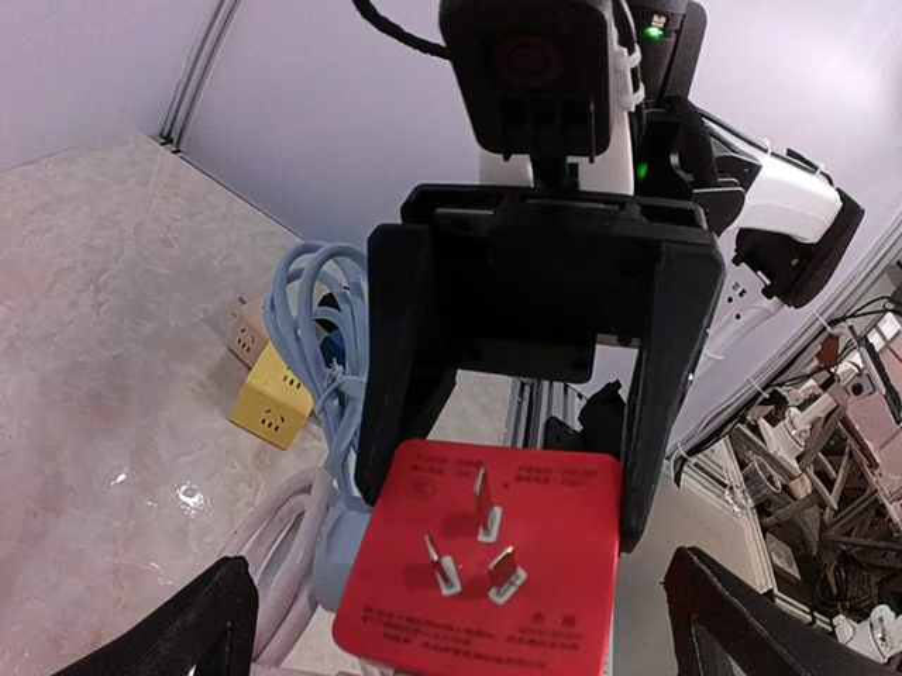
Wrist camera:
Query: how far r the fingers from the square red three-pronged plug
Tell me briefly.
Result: The separation between the fingertips and the square red three-pronged plug measures 0.5 centimeters.
